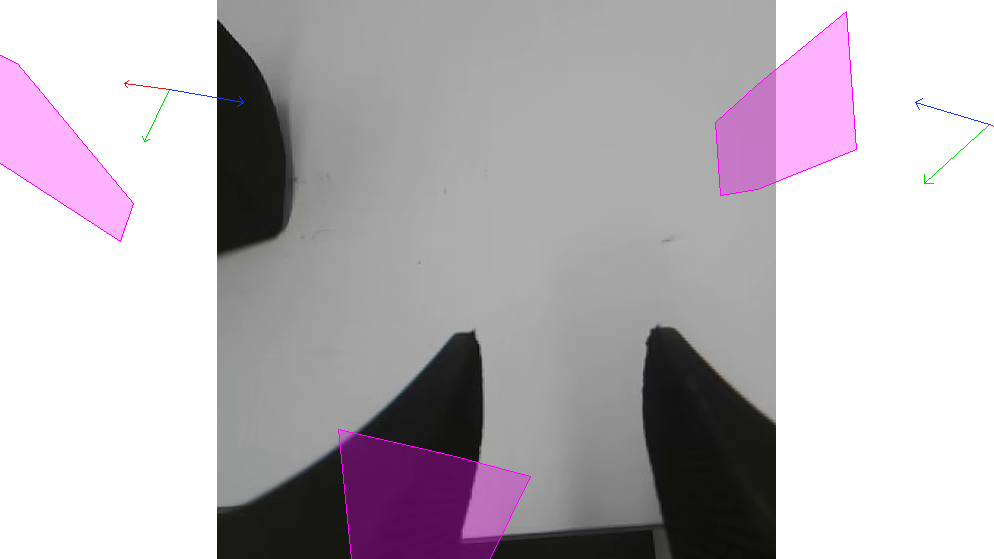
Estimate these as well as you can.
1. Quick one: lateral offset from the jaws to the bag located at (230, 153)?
left by 20.5 cm
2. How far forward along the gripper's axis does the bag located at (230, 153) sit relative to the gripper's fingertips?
26.3 cm
